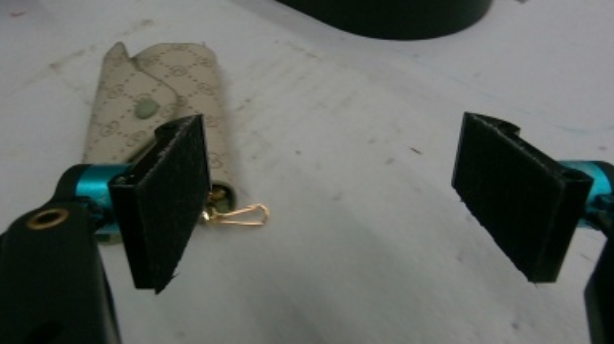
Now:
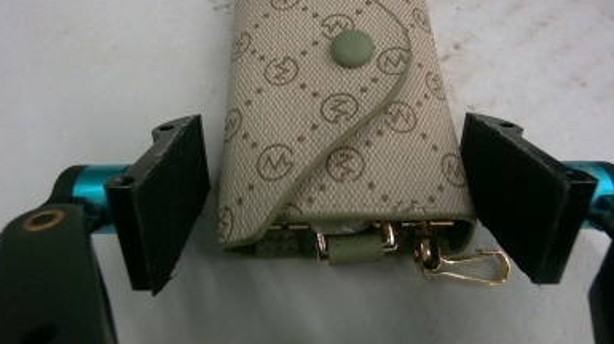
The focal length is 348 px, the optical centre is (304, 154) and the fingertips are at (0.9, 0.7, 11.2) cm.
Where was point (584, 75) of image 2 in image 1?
[325, 101]
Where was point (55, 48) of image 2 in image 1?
out of view
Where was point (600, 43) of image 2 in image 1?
[336, 82]
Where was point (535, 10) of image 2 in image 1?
[298, 71]
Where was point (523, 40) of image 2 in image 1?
[290, 89]
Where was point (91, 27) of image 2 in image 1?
[4, 136]
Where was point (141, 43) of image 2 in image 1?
[40, 138]
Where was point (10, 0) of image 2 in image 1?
out of view
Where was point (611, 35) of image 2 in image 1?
[343, 76]
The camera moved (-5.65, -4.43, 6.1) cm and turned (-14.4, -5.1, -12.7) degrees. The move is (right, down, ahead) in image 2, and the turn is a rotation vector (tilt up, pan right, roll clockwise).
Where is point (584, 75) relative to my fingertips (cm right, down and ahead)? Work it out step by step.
In image 1: (325, 101)
Lens distortion: small
With the camera's turn undone = (325, 101) rotated by (14.4, 5.1, 12.7) degrees = (381, 16)
Parallax in x = 381 - 584 = -203 px
Pixels from centre = 381 - 304 = 77 px
Depth = (focal length × move right - pixels from centre × move ahead) / parallax = (348 × (-5.65) - 77 × 6.1) / (-203) = (-1966.2 - 469.7) / (-203) = -2435.9 / (-203) = 12.0 cm
Right of the camera = (x - centre x) × depth / focal length = (584 - 304) × 12.0 / 348 = 9.7 cm
Down from the camera = (y - centre y) × depth / focal length = (75 - 154) × 12.0 / 348 = -2.7 cm
From the fingertips = (right, down, depth) - fingertips = (9.7, -2.7, 12.0) - (0.9, 0.7, 11.2) = (8.8, -3.4, 0.8) cm
Would closing now pinch that exact spot? no
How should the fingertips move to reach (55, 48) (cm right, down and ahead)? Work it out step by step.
In image 1: out of view, so can't triangulate
Depth ≈ 12.2 cm
Right of the camera = (x - centre x) × depth / focal length = (55 - 304) × 12.2 / 348 = -8.7 cm
Down from the camera = (y - centre y) × depth / focal length = (48 - 154) × 12.2 / 348 = -3.7 cm
From the fingertips = (right, down, depth) - fingertips = (-8.7, -3.7, 12.2) - (0.9, 0.7, 11.2) = (-9.6, -4.4, 1.0) cm
Would closing now pinch that exact spot? no
